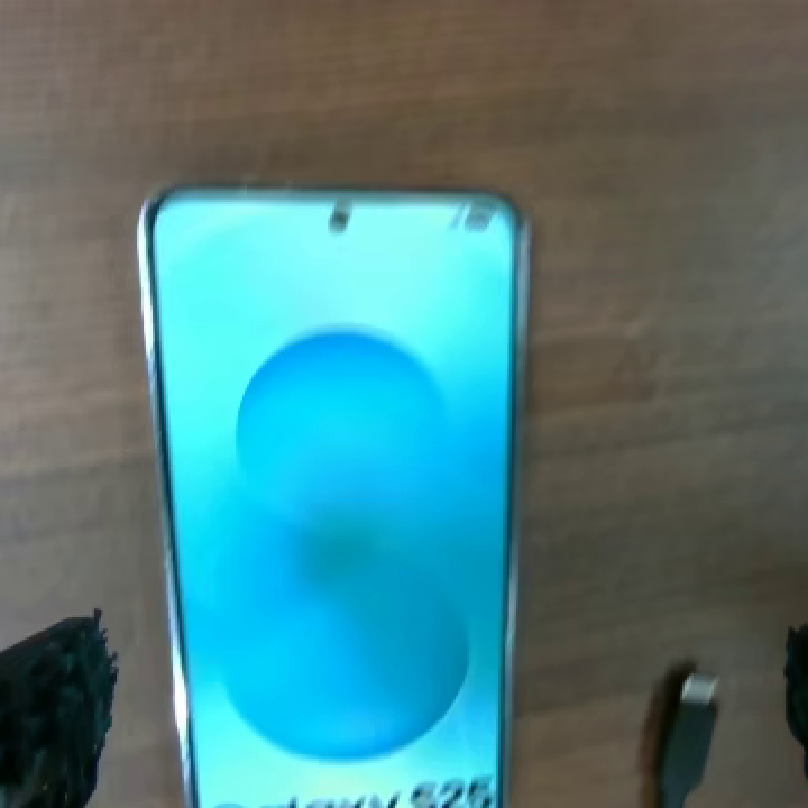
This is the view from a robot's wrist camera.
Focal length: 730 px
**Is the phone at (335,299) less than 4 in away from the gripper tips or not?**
Yes

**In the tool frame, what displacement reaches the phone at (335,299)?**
Left by 0.9 in, up by 1.2 in, forward by 2.4 in

